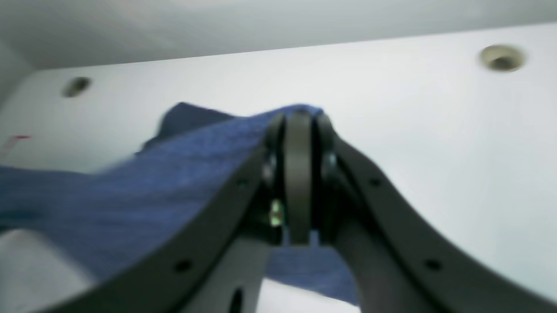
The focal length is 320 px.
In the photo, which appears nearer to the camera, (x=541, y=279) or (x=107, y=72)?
(x=541, y=279)

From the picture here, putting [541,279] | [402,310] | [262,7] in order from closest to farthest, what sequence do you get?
[402,310]
[541,279]
[262,7]

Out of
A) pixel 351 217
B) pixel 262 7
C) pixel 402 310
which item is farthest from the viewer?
pixel 262 7

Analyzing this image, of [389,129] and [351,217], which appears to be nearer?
[351,217]

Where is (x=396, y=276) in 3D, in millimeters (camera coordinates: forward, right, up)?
(60, 23, -24)

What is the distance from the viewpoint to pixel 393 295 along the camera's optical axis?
2.46 inches

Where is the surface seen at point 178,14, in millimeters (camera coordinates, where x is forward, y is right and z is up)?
(697, -212, 307)

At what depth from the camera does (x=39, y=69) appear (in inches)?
36.71

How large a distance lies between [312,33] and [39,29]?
677 millimetres

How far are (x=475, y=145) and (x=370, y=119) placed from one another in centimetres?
14.6

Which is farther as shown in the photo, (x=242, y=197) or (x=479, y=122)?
(x=479, y=122)

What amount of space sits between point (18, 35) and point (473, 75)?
3.433 feet

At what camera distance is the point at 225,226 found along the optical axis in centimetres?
7.0

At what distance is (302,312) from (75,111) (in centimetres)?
65.1

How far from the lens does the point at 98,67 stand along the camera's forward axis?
805 mm

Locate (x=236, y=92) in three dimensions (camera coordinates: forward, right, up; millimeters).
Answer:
(592, -76, 119)

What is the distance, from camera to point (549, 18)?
51.4 cm

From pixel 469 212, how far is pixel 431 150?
95mm

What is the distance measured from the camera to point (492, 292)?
4.8cm

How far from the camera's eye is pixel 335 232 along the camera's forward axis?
100 mm

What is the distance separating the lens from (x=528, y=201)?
331mm

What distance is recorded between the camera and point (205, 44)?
0.74m

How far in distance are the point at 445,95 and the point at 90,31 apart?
0.80m
